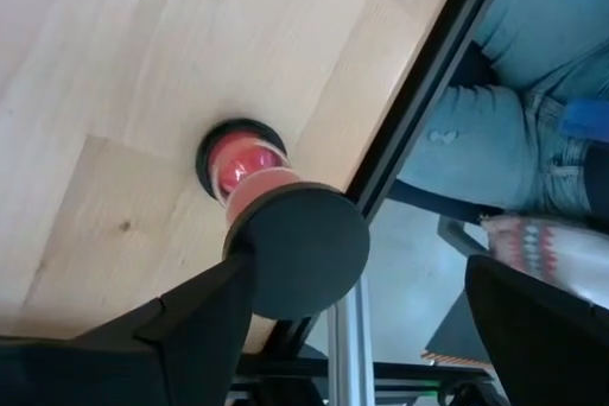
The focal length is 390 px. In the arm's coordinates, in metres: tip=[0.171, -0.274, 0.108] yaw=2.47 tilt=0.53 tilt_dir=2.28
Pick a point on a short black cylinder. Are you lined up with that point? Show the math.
Short black cylinder: pixel (295, 248)
Where the gripper would land: (332, 244)
Error right in the picture ≈ -0.012 m
Error up in the picture ≈ 0.002 m
Picture right, in the arm's axes = (cos(yaw), sin(yaw)) = (cos(2.47), sin(2.47)) = (-0.783, 0.622)
Picture up, in the arm's axes = (-sin(yaw), cos(yaw)) = (-0.622, -0.783)
Move = error right × picture right + error up × picture up = -0.012 × (-0.783, 0.622) + 0.002 × (-0.622, -0.783) = (0.008, -0.009) m
Target = tip + move = (0.171, -0.274) + (0.008, -0.009) = (0.179, -0.283) m
Distance to move = √(0.008² + (-0.009)²) = 0.012 m
Lined up (within 0.02 m)? 0.012 < 0.02, so yes
